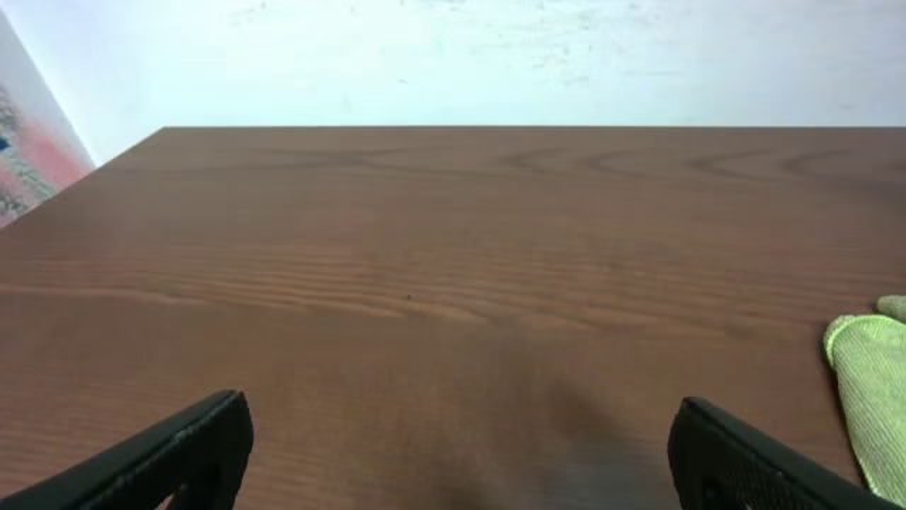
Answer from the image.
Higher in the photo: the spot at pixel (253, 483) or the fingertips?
In the photo, the fingertips appear higher than the spot at pixel (253, 483).
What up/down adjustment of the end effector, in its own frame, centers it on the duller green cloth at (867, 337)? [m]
You'd move 0.093 metres down.
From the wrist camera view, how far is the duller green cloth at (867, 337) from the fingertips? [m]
My estimate: 0.307 metres.
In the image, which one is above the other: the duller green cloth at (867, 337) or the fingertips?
The duller green cloth at (867, 337) appears above the fingertips in the image.
